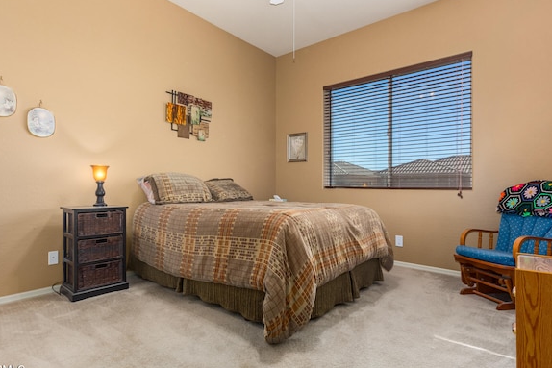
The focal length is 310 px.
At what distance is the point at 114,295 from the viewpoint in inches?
99.9

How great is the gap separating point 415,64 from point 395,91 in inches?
14.2

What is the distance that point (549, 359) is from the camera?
1.38 meters

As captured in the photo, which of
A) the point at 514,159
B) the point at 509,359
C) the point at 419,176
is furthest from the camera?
the point at 419,176

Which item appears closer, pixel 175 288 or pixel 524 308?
pixel 524 308

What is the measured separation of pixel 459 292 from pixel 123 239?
9.91 ft

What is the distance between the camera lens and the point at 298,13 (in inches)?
148

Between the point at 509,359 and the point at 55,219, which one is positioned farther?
the point at 55,219

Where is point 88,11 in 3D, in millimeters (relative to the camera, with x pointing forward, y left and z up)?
(2834, 1778, 1643)

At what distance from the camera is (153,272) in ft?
9.42

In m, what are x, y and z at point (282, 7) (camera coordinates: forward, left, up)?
(3.61, -0.07, 2.09)

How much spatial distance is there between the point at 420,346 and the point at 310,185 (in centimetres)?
296

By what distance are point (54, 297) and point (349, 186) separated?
11.4 ft

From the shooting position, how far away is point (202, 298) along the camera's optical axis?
7.80ft

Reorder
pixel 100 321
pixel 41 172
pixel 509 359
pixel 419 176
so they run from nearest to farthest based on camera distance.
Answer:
1. pixel 509 359
2. pixel 100 321
3. pixel 41 172
4. pixel 419 176

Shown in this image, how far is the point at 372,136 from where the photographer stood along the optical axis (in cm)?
409

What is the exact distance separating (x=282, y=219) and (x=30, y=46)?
8.39ft

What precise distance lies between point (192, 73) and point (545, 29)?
364cm

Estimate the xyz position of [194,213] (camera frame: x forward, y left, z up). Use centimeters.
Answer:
(252, 68, -25)

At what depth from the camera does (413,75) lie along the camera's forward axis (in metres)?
3.75

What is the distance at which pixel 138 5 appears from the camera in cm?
320

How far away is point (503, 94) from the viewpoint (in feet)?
10.2
